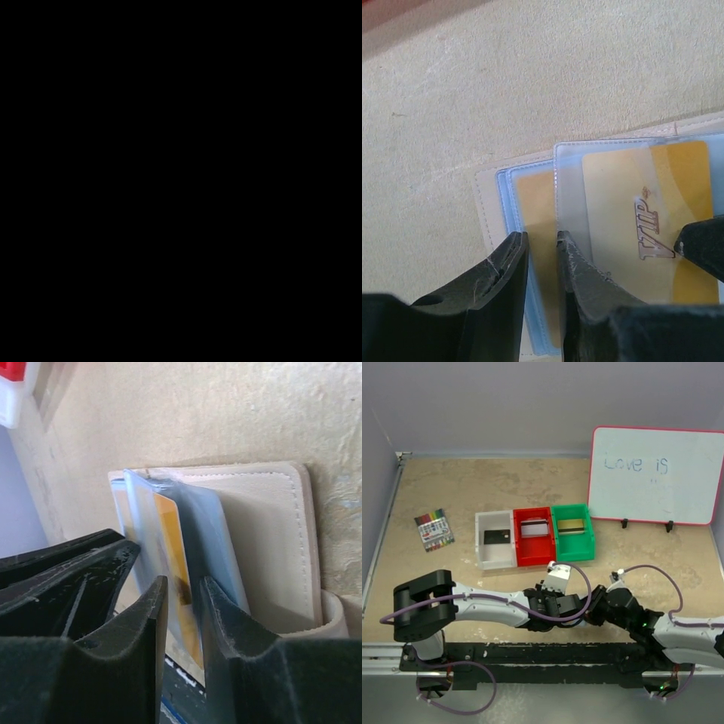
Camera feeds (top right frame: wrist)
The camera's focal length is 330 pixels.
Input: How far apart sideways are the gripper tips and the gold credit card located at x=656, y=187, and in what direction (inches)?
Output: right by 2.0
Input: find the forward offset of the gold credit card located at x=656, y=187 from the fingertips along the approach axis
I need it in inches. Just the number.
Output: 0.5
